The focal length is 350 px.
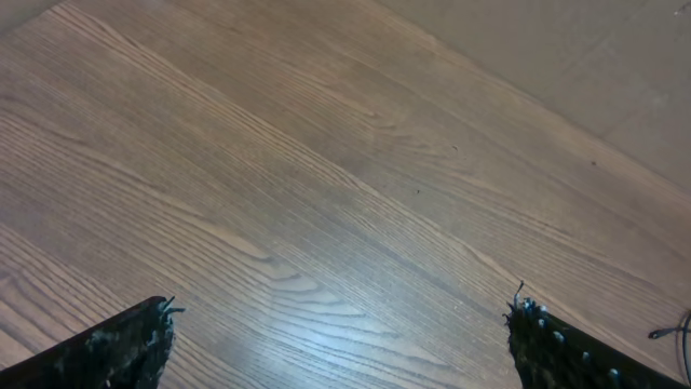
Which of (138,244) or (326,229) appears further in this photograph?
(326,229)

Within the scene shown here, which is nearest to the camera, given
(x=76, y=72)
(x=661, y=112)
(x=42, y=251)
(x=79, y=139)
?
(x=42, y=251)

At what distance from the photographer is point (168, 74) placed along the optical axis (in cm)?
49.6

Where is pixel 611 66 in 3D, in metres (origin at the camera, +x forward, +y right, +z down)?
(0.590, 0.450, -0.219)

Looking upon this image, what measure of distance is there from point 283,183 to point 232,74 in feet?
0.638

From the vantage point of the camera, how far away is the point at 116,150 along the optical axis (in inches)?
16.93

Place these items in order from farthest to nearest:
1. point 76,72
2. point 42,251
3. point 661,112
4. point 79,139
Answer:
1. point 661,112
2. point 76,72
3. point 79,139
4. point 42,251

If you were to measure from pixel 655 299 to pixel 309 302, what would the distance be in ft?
1.809

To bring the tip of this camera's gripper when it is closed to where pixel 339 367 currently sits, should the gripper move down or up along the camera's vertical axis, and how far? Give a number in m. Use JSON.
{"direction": "down", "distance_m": 0.160}

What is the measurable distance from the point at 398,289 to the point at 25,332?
15.46 inches

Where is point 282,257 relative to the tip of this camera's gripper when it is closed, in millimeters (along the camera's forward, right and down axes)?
(332, -77, 42)

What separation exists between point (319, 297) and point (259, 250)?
91 millimetres

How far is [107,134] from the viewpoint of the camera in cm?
43.6

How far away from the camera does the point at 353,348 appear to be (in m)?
0.405

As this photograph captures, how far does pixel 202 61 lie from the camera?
52.0cm

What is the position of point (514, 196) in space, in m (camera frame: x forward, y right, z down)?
(0.564, 0.271, 0.001)

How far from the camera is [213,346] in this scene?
369mm

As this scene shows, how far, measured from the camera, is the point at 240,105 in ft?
1.651

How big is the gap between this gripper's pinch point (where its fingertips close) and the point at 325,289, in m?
0.340

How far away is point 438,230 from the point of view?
50.0cm

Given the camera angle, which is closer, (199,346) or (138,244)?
(199,346)

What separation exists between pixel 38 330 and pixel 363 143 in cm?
43.2

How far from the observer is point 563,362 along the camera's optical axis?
74 millimetres

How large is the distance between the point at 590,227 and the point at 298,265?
1.603 ft

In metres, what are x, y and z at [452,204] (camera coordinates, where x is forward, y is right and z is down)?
(0.526, 0.159, 0.014)

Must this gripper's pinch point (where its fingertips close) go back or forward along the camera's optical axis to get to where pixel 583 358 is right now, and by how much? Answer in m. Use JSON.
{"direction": "back", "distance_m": 0.028}

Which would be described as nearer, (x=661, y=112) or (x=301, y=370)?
(x=301, y=370)
